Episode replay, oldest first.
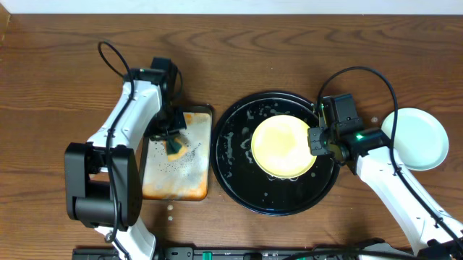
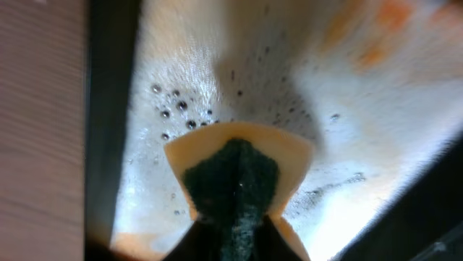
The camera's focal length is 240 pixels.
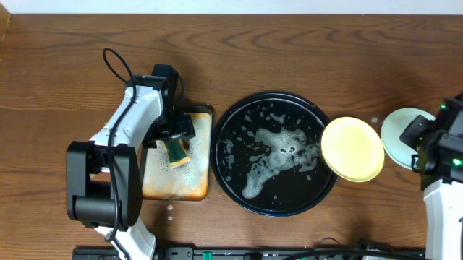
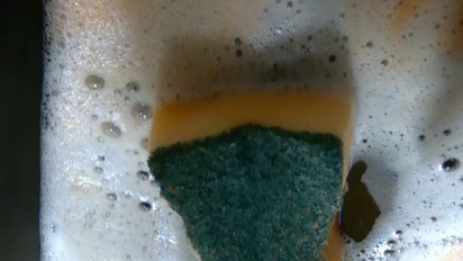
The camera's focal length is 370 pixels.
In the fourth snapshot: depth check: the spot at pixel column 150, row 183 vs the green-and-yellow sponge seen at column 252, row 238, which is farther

The spot at pixel column 150, row 183

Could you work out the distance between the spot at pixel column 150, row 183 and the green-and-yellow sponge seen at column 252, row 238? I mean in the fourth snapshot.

Approximately 4.3 centimeters

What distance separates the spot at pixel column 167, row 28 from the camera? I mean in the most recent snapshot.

Approximately 10.0 centimeters

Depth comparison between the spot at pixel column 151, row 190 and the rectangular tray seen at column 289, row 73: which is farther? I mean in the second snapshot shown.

The spot at pixel column 151, row 190

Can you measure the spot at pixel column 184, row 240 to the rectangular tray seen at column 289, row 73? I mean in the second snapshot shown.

Approximately 9.0 centimeters

